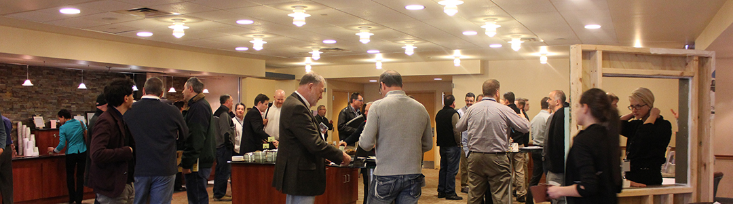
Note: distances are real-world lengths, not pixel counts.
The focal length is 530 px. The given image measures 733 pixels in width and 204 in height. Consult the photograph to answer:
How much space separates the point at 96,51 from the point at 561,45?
747 cm

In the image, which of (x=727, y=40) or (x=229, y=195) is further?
(x=229, y=195)

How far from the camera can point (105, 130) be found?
3.61m

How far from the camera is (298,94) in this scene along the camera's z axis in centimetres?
370

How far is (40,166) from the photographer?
7.11 meters

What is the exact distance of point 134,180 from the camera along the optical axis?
3.89 metres

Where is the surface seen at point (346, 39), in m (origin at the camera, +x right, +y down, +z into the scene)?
(-0.31, -0.96, 8.27)

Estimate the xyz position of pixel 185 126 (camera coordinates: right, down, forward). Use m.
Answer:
(-1.43, 0.19, 4.23)

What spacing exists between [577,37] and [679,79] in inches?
162

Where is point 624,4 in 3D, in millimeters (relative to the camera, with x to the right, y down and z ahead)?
(2655, -1004, 5504)

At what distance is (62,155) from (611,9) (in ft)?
23.7

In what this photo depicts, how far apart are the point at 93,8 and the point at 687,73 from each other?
5564 mm

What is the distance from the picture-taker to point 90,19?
6336 mm

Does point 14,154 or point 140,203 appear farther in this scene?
point 14,154

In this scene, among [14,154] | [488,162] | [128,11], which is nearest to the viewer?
[488,162]

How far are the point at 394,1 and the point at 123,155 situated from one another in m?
2.90

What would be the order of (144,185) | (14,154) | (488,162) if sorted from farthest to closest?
(14,154)
(488,162)
(144,185)

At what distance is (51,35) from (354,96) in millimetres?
4433

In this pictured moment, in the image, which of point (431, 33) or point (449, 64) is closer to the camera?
point (431, 33)

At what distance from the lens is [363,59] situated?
38.0 ft

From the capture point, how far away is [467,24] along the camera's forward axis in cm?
680

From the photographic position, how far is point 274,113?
659cm

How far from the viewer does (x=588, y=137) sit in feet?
8.21
